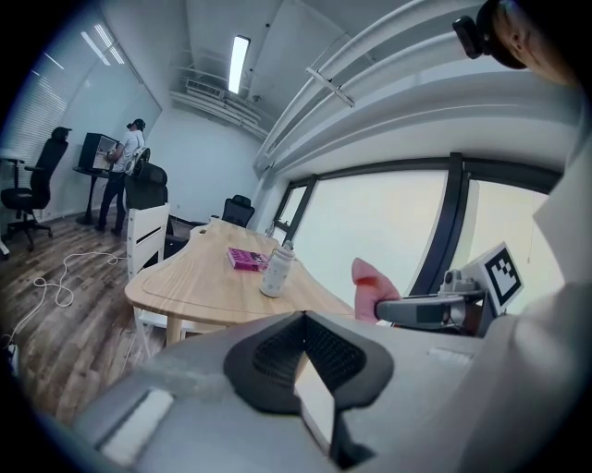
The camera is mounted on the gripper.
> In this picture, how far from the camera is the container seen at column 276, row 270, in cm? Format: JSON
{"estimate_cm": 42.9}
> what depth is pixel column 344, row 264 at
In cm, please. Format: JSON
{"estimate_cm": 113.8}
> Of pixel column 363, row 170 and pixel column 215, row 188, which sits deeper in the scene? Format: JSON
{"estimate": "pixel column 215, row 188"}
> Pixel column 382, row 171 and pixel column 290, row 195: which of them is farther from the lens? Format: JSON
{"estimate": "pixel column 290, row 195"}
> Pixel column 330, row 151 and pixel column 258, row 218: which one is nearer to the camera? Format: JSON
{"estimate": "pixel column 330, row 151"}
